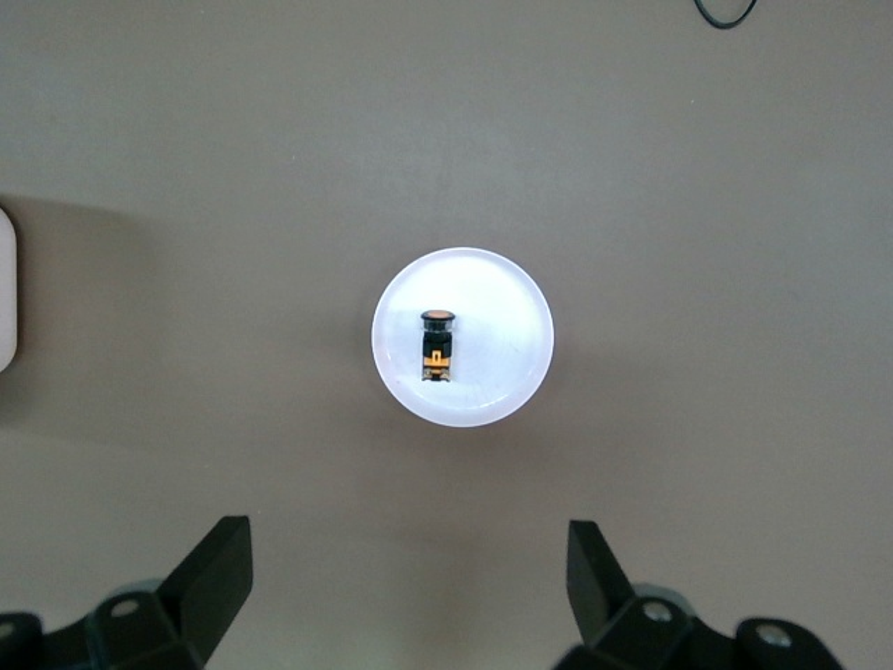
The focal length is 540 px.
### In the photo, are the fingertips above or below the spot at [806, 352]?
Below.

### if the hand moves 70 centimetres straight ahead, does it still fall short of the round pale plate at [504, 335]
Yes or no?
No.

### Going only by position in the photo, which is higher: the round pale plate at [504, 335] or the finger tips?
The round pale plate at [504, 335].

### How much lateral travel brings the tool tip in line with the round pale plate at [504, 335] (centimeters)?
right: 7.2

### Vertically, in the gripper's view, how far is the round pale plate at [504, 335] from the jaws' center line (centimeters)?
up: 1.4

